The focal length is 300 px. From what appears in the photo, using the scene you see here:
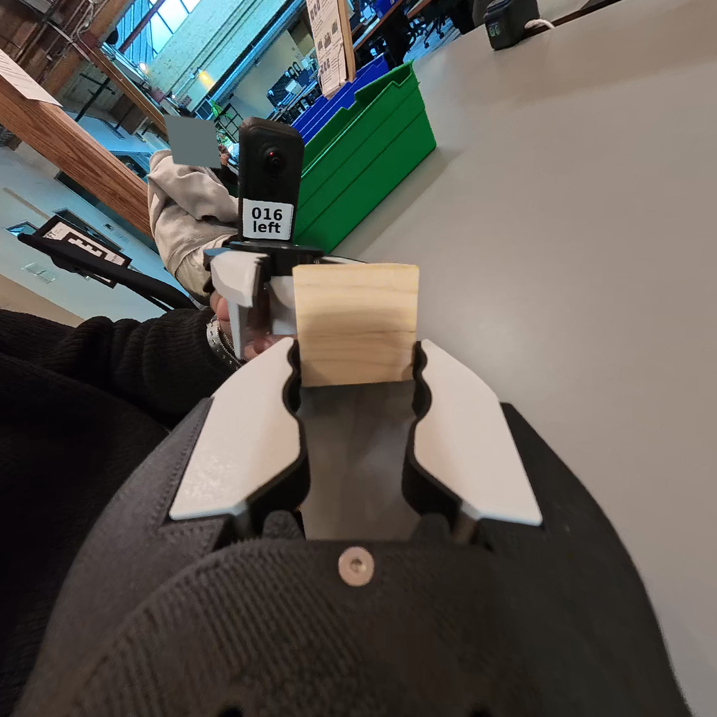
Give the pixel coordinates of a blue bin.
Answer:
[334, 105]

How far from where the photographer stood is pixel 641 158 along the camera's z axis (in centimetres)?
20.8

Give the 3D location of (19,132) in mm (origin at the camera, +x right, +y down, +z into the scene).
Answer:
(-1422, -949, 1262)

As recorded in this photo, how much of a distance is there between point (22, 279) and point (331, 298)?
451.9cm

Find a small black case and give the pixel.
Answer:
(508,23)

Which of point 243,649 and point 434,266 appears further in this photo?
point 434,266

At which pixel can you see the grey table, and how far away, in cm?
[562,271], 19.7 cm

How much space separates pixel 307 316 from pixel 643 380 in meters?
0.155

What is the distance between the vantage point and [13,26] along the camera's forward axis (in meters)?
3.519

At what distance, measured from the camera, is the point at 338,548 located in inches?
2.07

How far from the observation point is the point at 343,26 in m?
0.836

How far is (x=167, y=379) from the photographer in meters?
0.345

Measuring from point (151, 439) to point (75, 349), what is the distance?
13.0 centimetres

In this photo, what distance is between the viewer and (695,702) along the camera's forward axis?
0.290 ft

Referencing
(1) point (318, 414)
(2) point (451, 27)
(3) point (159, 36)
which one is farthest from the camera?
(3) point (159, 36)

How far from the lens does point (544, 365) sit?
0.170 metres

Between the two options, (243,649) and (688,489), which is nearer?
(243,649)

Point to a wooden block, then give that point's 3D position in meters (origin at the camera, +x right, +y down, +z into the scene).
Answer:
(355, 324), at (-0.001, -0.014, 0.126)

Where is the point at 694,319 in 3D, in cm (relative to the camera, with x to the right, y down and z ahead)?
(15.6, -1.8, 14.0)

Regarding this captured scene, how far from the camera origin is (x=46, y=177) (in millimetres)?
4412

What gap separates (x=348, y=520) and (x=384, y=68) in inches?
36.60
